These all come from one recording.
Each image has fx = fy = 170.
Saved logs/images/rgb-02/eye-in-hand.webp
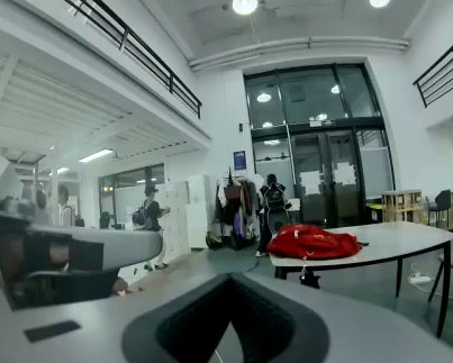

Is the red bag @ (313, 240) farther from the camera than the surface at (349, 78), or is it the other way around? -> surface at (349, 78)
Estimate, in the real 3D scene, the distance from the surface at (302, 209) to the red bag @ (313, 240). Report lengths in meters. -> 3.35
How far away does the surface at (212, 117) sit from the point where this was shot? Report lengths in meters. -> 4.29
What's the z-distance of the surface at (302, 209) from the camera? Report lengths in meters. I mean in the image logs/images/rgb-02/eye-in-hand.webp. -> 3.83
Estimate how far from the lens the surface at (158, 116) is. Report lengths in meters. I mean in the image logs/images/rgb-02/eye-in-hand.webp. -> 2.44
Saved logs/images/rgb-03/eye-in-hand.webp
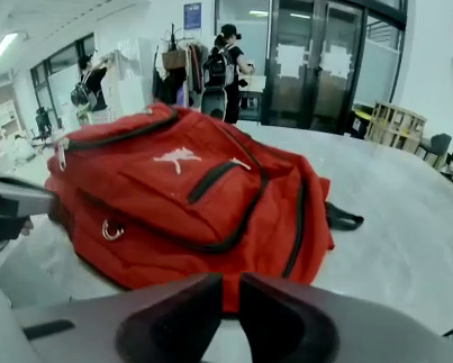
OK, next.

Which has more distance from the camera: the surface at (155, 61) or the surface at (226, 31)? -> surface at (155, 61)
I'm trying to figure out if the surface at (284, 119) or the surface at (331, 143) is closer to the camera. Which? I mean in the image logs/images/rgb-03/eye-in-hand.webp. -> surface at (331, 143)
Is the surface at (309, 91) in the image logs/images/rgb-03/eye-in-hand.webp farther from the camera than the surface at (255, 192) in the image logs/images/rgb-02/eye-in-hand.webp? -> no
